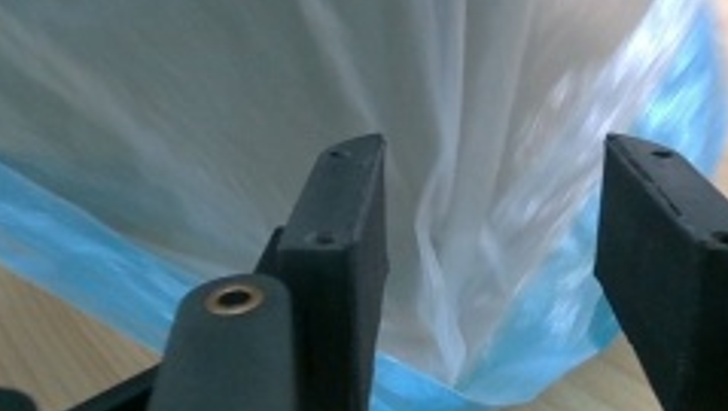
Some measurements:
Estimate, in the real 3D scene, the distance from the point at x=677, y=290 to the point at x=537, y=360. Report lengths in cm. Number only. 8.6
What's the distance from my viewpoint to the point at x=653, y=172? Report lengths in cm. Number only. 9.4
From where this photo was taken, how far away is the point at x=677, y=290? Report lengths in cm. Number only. 8.0
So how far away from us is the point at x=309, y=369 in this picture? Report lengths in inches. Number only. 3.3
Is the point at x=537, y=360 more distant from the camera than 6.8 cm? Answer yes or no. Yes.
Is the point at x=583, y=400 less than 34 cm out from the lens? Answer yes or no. Yes.
